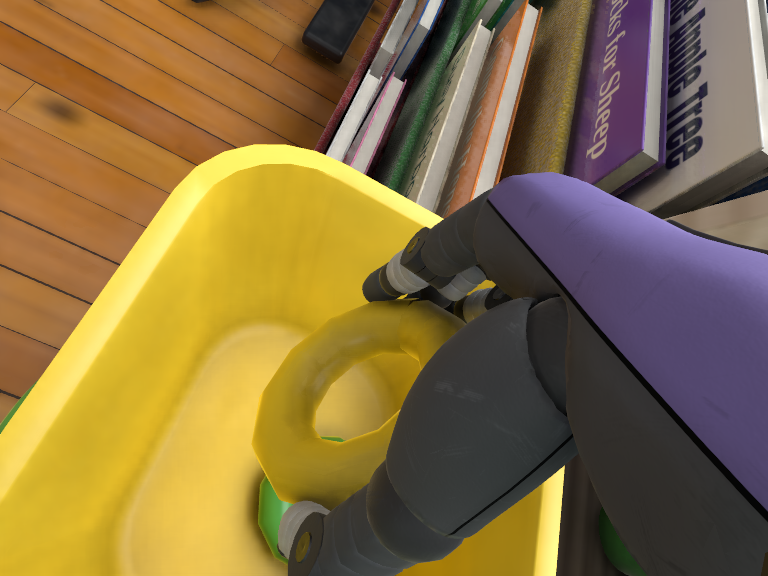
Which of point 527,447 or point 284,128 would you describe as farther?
point 284,128

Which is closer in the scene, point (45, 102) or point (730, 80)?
point (730, 80)

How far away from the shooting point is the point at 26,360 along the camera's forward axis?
512 mm

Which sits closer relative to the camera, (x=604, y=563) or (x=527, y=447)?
(x=527, y=447)

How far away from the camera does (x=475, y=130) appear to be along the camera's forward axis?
1.192ft

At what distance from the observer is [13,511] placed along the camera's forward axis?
15.0 centimetres

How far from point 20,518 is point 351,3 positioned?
2.903 ft

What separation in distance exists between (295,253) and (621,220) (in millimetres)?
215

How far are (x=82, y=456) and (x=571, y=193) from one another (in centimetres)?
19.1

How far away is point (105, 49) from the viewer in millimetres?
674

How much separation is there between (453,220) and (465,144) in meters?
0.245

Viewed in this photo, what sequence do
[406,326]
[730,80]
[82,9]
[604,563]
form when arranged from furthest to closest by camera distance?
[82,9]
[604,563]
[730,80]
[406,326]

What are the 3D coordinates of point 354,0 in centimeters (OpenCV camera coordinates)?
(-5.0, -49.2, 84.7)

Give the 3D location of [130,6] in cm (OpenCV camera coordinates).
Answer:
(-36.6, -40.7, 71.5)

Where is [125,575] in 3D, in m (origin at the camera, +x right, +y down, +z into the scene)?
(-0.128, 0.142, 0.245)

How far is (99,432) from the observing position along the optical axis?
7.57 inches

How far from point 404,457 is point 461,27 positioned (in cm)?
53.4

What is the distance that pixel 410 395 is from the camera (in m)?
0.096

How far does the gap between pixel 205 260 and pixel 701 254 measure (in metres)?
0.215

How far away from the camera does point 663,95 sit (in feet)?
0.885

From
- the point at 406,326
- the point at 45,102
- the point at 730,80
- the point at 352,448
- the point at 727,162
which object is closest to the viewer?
the point at 352,448

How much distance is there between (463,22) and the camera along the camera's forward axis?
526 millimetres

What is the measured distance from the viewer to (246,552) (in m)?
0.272
